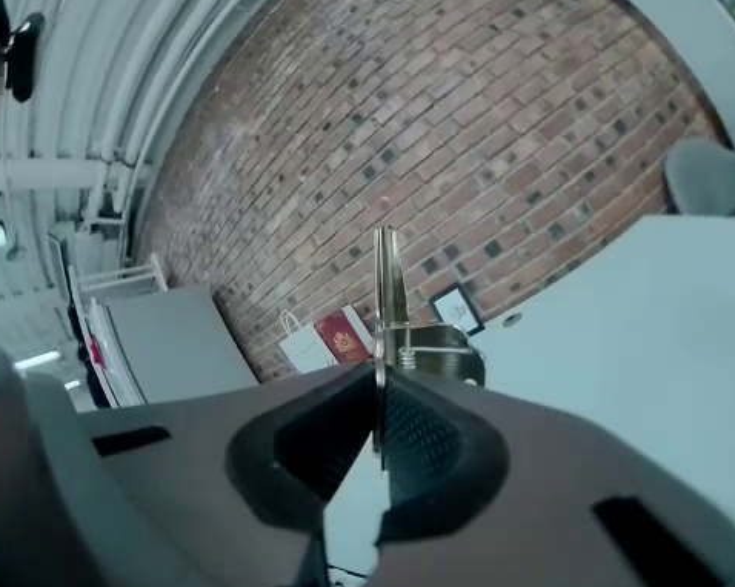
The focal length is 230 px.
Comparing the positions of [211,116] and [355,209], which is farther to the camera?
[211,116]

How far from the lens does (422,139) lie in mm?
562

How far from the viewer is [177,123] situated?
100.6cm

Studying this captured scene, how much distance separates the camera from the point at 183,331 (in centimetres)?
87.7

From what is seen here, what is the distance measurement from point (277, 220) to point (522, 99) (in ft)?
3.01

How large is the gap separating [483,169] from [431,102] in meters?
0.26

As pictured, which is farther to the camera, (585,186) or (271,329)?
(271,329)

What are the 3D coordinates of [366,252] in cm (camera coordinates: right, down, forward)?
(-0.3, -13.0, 73.4)

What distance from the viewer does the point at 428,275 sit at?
26.65 inches

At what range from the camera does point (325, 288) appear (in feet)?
2.75

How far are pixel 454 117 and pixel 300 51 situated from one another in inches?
27.37

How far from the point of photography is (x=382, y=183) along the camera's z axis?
2.128ft

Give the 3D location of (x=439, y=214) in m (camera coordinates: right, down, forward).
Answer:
(0.203, -0.221, 0.612)

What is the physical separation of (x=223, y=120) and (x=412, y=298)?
120.4 centimetres

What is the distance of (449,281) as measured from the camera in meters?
0.66

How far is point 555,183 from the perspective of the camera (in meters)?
0.46

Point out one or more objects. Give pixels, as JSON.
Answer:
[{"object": "plate", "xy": [383, 280]}, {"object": "bracket", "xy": [437, 354]}]

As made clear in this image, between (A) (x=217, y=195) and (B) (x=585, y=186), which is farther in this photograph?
(A) (x=217, y=195)
